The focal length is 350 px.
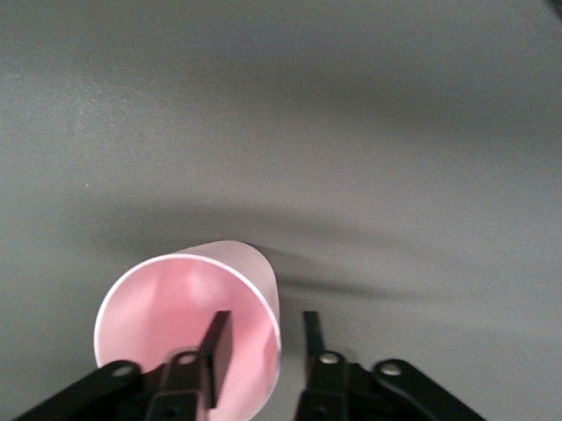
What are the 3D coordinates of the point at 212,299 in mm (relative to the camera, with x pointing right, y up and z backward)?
(-41, -53, -210)

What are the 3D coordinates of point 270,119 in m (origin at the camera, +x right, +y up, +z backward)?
(-0.007, 0.055, -0.212)

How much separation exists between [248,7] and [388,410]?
212 millimetres

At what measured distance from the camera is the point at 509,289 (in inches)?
8.34

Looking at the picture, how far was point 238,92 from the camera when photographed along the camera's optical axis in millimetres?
211

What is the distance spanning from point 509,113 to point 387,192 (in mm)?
83

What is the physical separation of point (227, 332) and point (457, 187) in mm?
155

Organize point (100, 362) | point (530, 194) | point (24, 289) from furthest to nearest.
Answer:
point (24, 289) > point (530, 194) > point (100, 362)

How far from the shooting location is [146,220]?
0.725 feet

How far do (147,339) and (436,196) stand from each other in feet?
0.573

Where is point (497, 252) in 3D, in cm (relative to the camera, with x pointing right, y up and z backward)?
(13.0, -2.5, -21.0)

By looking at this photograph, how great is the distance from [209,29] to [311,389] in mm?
200

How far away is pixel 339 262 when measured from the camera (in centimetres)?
21.6

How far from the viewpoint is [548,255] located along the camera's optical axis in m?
0.209

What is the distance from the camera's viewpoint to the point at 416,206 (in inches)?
8.30

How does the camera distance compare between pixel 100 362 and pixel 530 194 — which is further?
pixel 530 194

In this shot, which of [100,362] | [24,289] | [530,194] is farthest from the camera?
[24,289]

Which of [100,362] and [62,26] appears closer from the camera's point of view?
[100,362]

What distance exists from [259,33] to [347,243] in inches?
5.33

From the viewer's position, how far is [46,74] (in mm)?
217

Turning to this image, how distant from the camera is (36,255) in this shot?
0.227 metres

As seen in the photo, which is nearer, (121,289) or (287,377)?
(121,289)

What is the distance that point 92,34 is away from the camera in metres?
0.213
